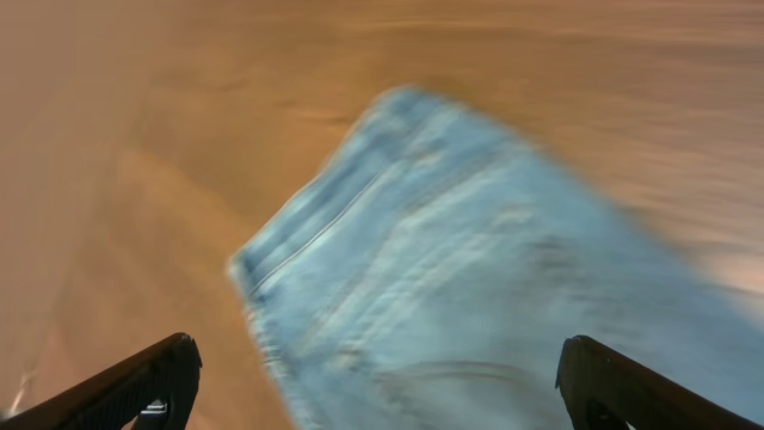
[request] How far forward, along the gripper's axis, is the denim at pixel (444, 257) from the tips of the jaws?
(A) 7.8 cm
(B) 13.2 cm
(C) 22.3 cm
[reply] (B)
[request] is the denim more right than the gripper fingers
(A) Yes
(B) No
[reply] (A)
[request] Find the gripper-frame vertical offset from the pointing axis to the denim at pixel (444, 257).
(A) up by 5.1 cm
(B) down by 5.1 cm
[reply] (B)
